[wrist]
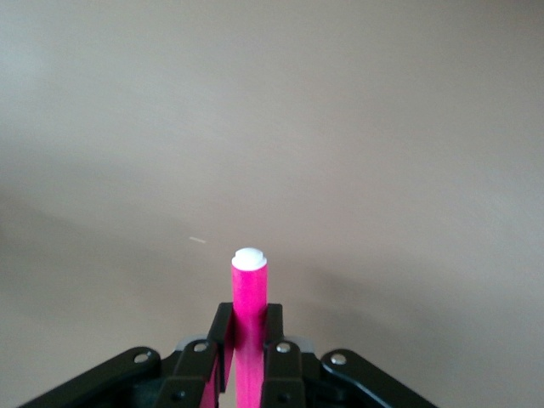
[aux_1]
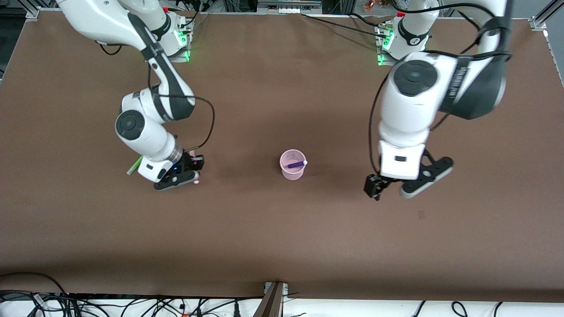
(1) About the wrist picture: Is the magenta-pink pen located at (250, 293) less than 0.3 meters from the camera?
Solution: Yes
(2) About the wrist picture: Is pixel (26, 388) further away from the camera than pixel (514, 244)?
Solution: Yes
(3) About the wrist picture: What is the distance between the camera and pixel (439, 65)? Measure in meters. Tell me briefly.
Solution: 0.245 meters from the camera.
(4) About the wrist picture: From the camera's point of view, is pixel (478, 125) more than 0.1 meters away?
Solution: Yes
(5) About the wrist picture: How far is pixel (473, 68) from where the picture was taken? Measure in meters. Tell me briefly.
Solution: Somewhere near 0.243 meters.
